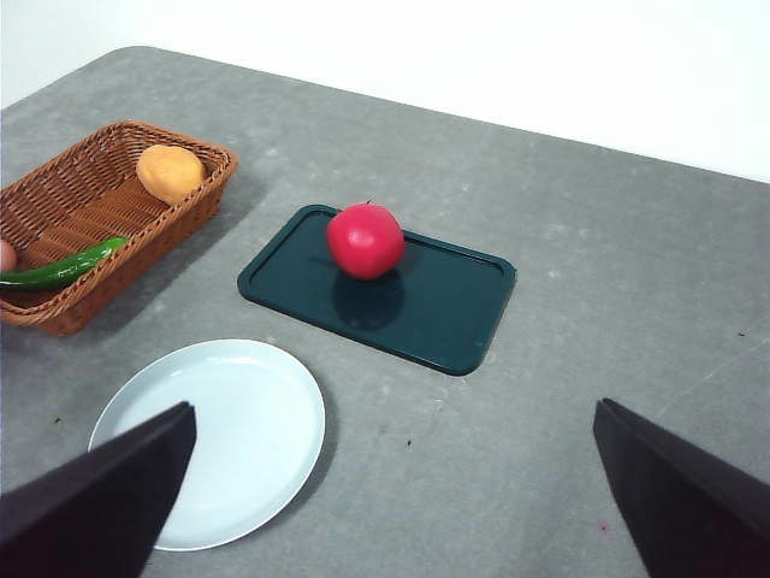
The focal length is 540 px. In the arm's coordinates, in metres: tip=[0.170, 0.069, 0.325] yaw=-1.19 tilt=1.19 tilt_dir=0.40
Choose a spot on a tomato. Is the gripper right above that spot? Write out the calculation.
Tomato: pixel (367, 239)
Going straight down, the gripper lands: below the image
Gap right in the image ≈ -0.035 m
Gap up in the image ≈ 0.349 m
Image right, in the arm's axes = (cos(yaw), sin(yaw)) = (cos(-1.19), sin(-1.19)) = (0.372, -0.928)
Image up, in the arm's axes = (-sin(yaw), cos(yaw)) = (0.928, 0.372)
Move = gap right × image right + gap up × image up = -0.035 × (0.372, -0.928) + 0.349 × (0.928, 0.372) = (0.311, 0.162) m
Target = tip + move = (0.170, 0.069) + (0.311, 0.162) = (0.481, 0.231) m
Distance to move = √(0.311² + 0.162²) = 0.351 m
Lined up (within 0.02 m)? 0.351 ≥ 0.02, so no
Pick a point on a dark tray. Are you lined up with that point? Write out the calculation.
Dark tray: pixel (448, 305)
Going straight down, the gripper lands: below the image
Gap right in the image ≈ 0.044 m
Gap up in the image ≈ 0.322 m
Image right, in the arm's axes = (cos(yaw), sin(yaw)) = (cos(-1.19), sin(-1.19)) = (0.372, -0.928)
Image up, in the arm's axes = (-sin(yaw), cos(yaw)) = (0.928, 0.372)
Move = gap right × image right + gap up × image up = 0.044 × (0.372, -0.928) + 0.322 × (0.928, 0.372) = (0.315, 0.079) m
Target = tip + move = (0.170, 0.069) + (0.315, 0.079) = (0.485, 0.148) m
Distance to move = √(0.315² + 0.079²) = 0.325 m
Lined up (within 0.02 m)? 0.325 ≥ 0.02, so no
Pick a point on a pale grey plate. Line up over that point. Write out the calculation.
Pale grey plate: pixel (218, 435)
Going straight down, the gripper lands: below the image
Gap right in the image ≈ -0.156 m
Gap up in the image ≈ 0.176 m
Image right, in the arm's axes = (cos(yaw), sin(yaw)) = (cos(-1.19), sin(-1.19)) = (0.372, -0.928)
Image up, in the arm's axes = (-sin(yaw), cos(yaw)) = (0.928, 0.372)
Move = gap right × image right + gap up × image up = -0.156 × (0.372, -0.928) + 0.176 × (0.928, 0.372) = (0.105, 0.210) m
Target = tip + move = (0.170, 0.069) + (0.105, 0.210) = (0.275, 0.279) m
Distance to move = √(0.105² + 0.210²) = 0.235 m
Lined up before moving (within 0.02 m)? 0.235 ≥ 0.02, so no
